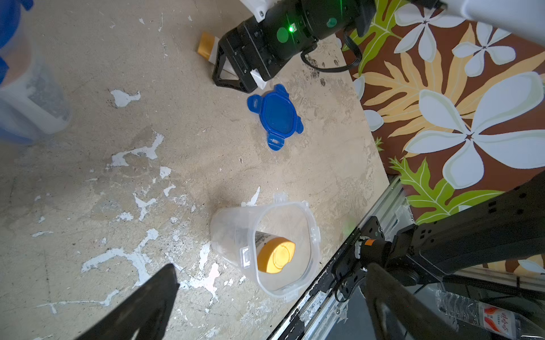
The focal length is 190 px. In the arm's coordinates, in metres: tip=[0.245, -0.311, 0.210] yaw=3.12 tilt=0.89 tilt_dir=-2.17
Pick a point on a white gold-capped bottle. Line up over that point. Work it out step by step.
White gold-capped bottle: pixel (276, 255)
Where the gripper would land: (187, 240)
Gap right in the image ≈ 0.058 m
Gap up in the image ≈ -0.007 m
Image right, in the arm's axes = (cos(yaw), sin(yaw)) = (cos(3.12), sin(3.12)) = (-1.000, 0.022)
Image up, in the arm's axes = (-sin(yaw), cos(yaw)) = (-0.022, -1.000)
Move = gap right · image right + gap up · image up = 0.058 · (-1.000, 0.022) + (-0.007) · (-0.022, -1.000) = (-0.058, 0.008) m
New position = tip + move = (0.245, -0.311) + (-0.058, 0.008) = (0.187, -0.303) m
Distance to move = √((-0.058)² + 0.008²) = 0.059 m
Lined up before moving (within 0.02 m)? 0.059 ≥ 0.02, so no
